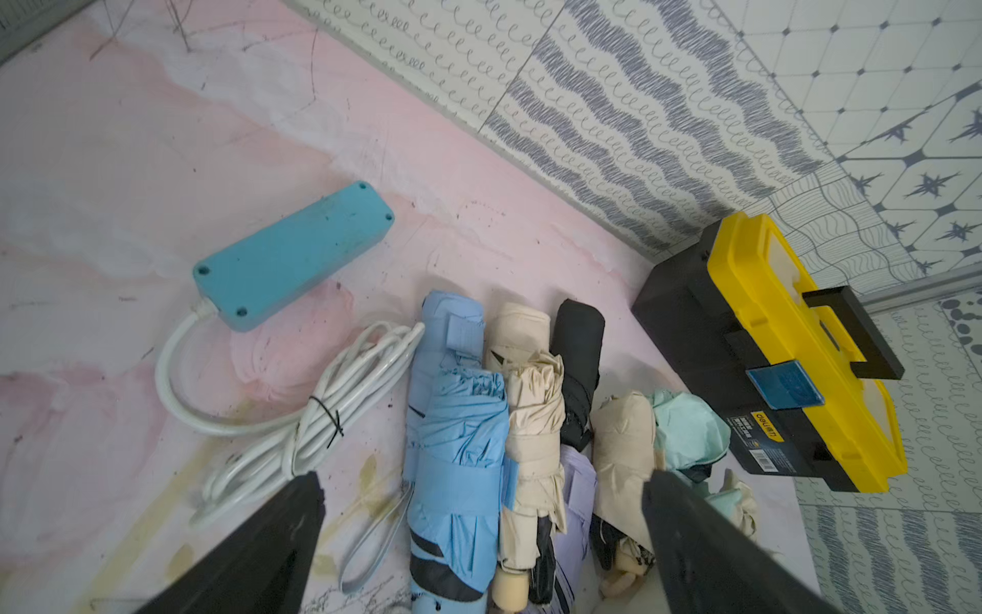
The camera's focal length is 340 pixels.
Lateral avoidance of the blue umbrella at (456, 441): which direction should the gripper move?
Right
Image question: is the blue umbrella at (456, 441) up or down from the teal power strip at (292, 254)?
Down
Is the teal power strip at (292, 254) to the left or right of the gripper in the image?
Left
If the gripper travels 15 centimeters the way it's pointing, do its fingertips pass the point level with the blue umbrella at (456, 441)?
Yes
